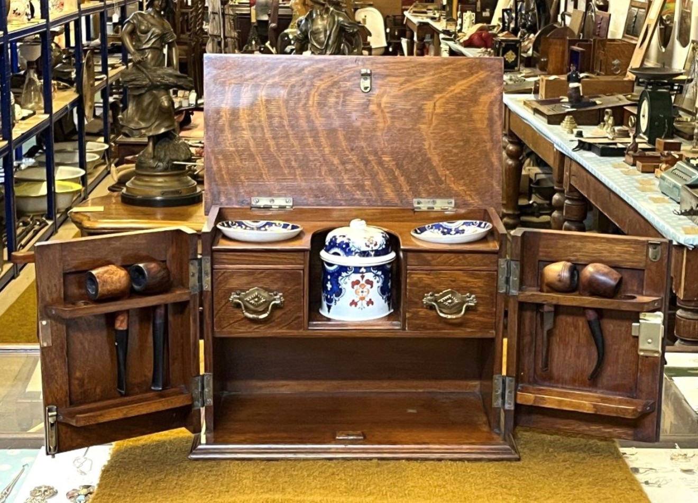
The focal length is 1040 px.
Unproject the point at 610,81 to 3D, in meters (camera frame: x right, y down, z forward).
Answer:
(1.29, -0.84, 5.12)

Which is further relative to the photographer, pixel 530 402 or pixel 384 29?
pixel 384 29

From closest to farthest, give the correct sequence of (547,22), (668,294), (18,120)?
1. (668,294)
2. (18,120)
3. (547,22)

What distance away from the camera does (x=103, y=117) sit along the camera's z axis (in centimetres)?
772

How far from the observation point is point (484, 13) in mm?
9820

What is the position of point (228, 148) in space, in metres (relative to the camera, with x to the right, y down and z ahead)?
(-0.22, -0.19, 1.91)

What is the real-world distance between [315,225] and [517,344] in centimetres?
44

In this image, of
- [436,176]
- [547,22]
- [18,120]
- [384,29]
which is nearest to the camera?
[436,176]

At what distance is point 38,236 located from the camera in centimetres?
561

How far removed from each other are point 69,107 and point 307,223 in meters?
5.00

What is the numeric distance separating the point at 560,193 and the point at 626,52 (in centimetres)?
131

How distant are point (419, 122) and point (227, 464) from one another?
710 mm

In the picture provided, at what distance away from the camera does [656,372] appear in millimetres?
1646

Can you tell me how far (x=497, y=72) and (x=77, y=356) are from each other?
907 millimetres

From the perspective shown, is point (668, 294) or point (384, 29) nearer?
point (668, 294)

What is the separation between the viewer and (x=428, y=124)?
1924mm

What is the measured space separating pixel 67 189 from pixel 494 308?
16.0 ft

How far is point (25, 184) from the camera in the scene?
588 cm

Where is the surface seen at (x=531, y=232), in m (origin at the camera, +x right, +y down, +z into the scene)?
(0.29, -0.03, 1.67)

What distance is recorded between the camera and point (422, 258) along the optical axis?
5.60 ft

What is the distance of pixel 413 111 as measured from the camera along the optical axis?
1920mm

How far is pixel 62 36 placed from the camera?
888 cm
